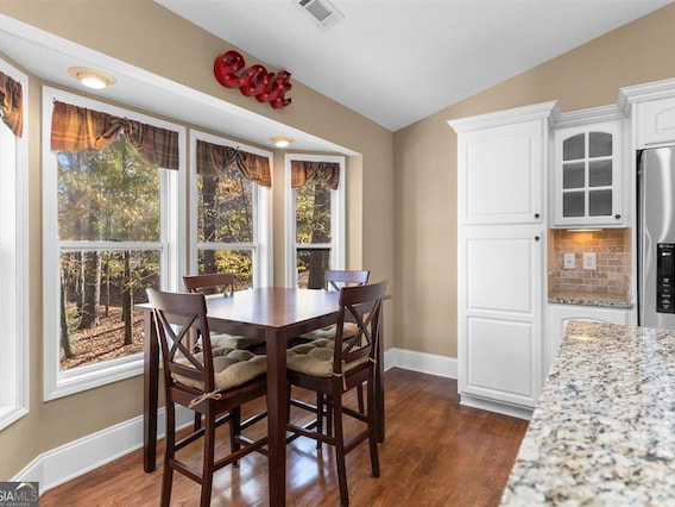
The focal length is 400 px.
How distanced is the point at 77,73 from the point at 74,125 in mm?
351

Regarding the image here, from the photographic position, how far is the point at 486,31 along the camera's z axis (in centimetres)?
270

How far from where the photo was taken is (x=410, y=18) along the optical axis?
2458mm

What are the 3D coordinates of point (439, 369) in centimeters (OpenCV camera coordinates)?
(99, 113, 386)

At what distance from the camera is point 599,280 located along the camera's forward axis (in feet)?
10.1

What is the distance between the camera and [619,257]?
300cm

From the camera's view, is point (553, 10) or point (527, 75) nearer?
point (553, 10)

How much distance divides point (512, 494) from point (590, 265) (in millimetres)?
3158

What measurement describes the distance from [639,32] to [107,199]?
3.92 meters

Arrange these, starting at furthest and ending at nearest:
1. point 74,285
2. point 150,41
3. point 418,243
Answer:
point 418,243
point 74,285
point 150,41

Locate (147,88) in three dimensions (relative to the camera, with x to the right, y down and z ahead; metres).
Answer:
(-1.08, -0.94, 2.28)

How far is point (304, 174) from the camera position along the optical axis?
3677 millimetres

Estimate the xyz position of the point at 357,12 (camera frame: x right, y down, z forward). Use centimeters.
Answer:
(12, -142, 234)

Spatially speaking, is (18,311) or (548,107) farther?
(548,107)

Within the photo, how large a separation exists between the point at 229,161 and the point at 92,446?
2.14m

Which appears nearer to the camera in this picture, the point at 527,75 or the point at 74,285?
the point at 74,285

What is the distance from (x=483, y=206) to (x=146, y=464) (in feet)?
9.20

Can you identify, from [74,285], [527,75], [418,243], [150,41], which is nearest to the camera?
[150,41]

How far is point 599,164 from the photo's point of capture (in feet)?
9.39

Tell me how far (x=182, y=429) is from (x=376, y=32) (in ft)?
9.71

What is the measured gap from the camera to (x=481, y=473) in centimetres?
222

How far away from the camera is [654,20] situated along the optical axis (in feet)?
9.25

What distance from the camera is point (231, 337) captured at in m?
2.47
